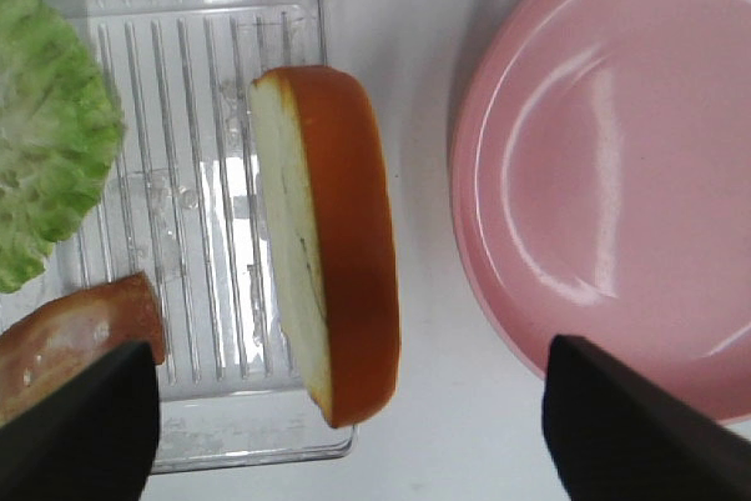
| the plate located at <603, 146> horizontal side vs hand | Right. |
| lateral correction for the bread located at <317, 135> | Left by 7 millimeters. |
